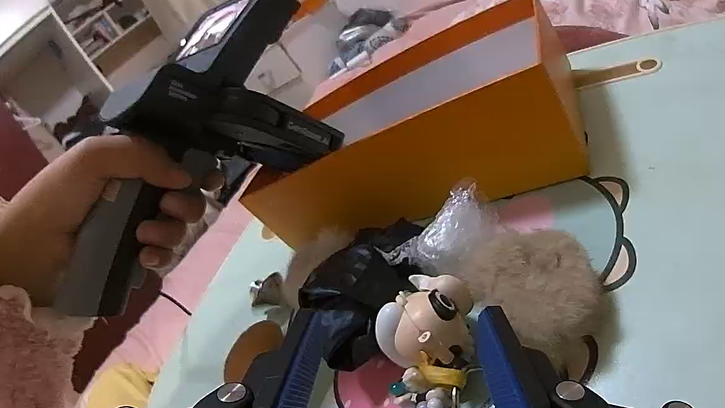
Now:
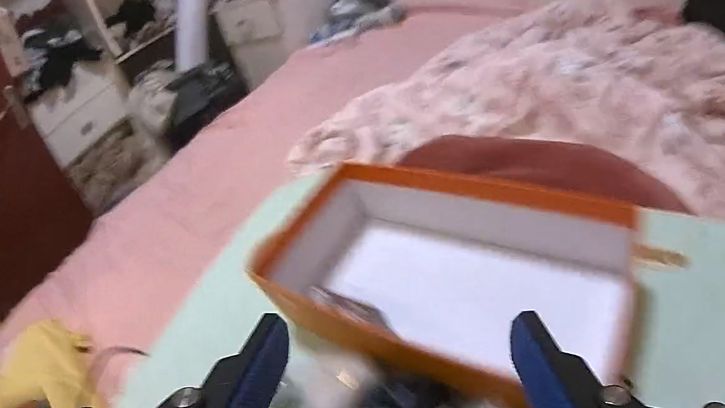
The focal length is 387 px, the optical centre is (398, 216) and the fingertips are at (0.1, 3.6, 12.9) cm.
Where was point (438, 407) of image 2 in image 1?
[408, 240]
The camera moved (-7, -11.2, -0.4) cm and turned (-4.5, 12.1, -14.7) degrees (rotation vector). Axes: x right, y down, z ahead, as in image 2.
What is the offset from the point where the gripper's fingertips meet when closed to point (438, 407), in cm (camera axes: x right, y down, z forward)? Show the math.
Same point in image 1: (408, 240)
Lens distortion: too large to triangulate
Estimated depth ≈ 19.9 cm
Right of the camera ≈ 2.3 cm
Down from the camera ≈ 10.8 cm
Offset = (right, down, depth) − fingertips = (2.3, 10.8, 19.9) − (0.1, 3.6, 12.9) = (2.2, 7.2, 7.0) cm
Between the fingers? no
